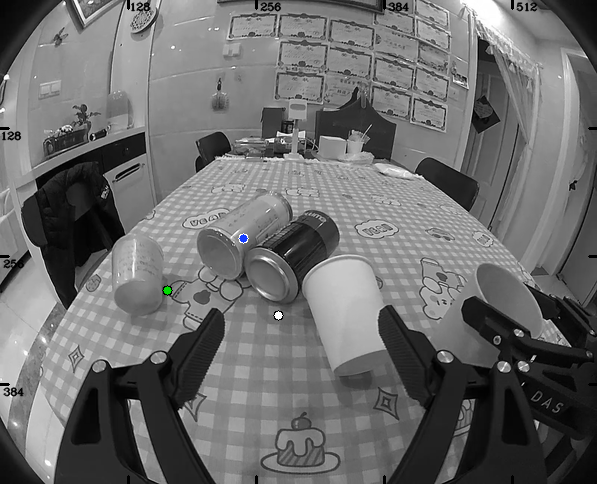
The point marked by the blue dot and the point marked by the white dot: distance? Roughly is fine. 0.09 m
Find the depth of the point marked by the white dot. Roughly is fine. 0.23 m
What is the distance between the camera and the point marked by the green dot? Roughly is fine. 0.24 m
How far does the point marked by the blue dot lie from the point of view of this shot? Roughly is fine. 0.24 m
